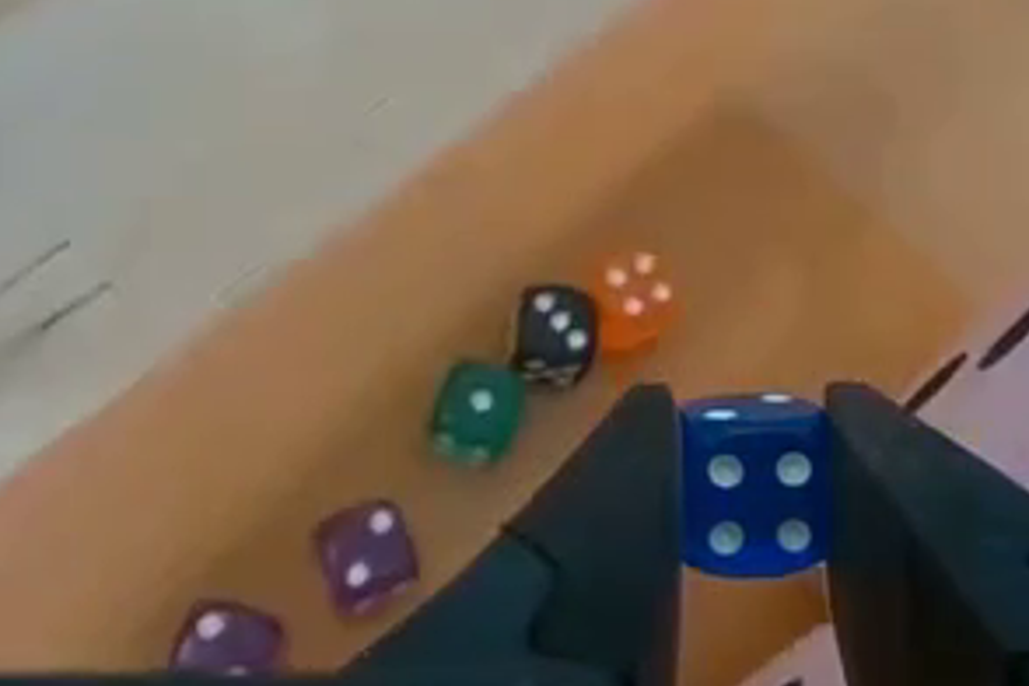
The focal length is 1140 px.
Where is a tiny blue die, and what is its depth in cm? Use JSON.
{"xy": [747, 484], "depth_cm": 10.1}
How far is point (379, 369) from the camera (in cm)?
19.6
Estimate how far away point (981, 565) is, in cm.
7.0
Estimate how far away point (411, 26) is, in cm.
23.0
